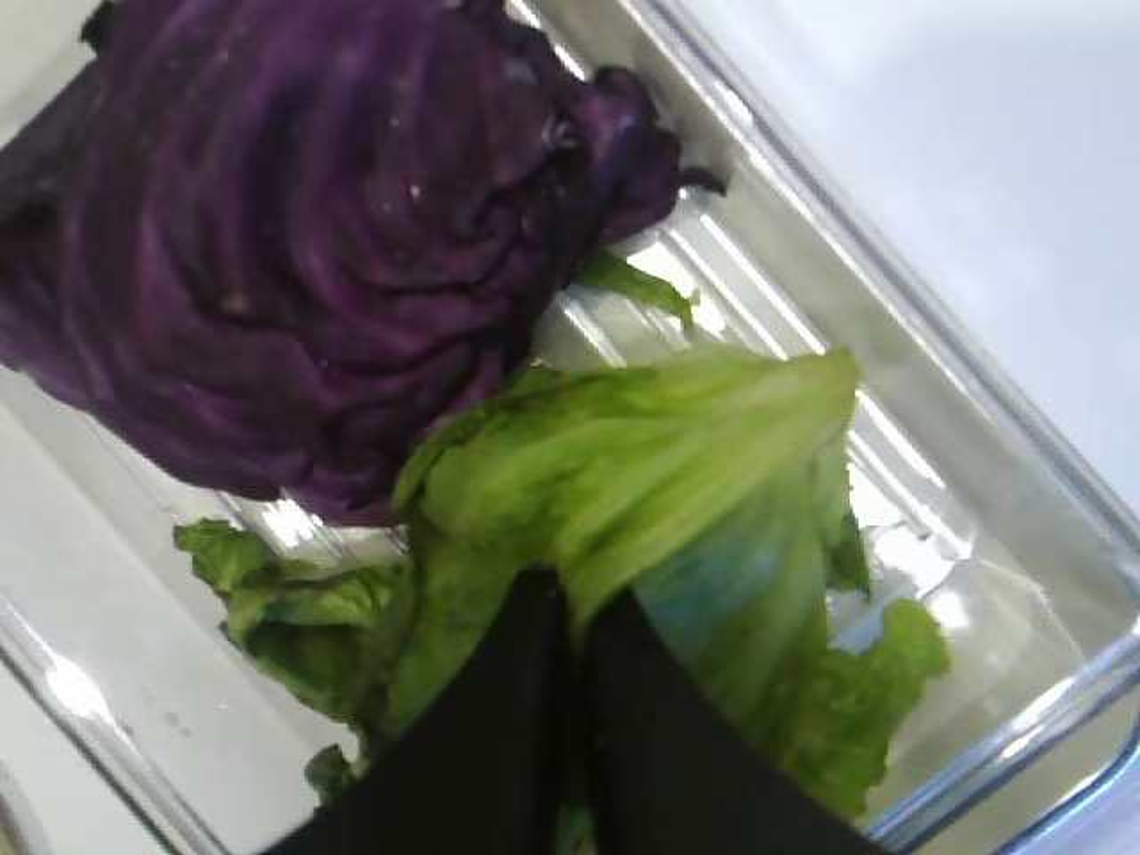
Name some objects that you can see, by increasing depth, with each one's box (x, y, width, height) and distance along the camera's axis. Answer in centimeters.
- purple cabbage: [0, 0, 702, 524], 13.1 cm
- clear plastic tray: [0, 0, 1140, 853], 16.6 cm

